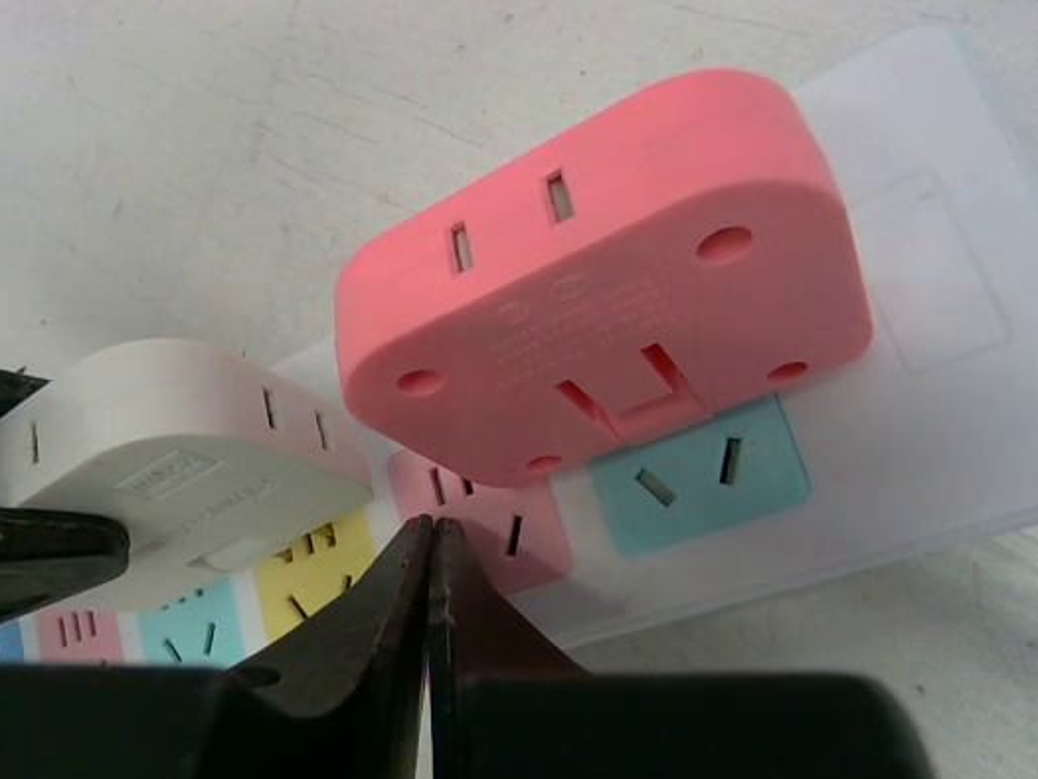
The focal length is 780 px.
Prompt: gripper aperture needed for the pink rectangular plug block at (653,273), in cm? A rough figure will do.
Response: roughly 6 centimeters

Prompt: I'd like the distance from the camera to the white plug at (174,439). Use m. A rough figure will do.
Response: The depth is 0.11 meters.

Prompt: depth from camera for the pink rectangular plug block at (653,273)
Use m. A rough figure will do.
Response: Approximately 0.09 meters.

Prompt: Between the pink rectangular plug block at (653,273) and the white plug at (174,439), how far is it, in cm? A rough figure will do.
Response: About 7 centimeters, straight-line.

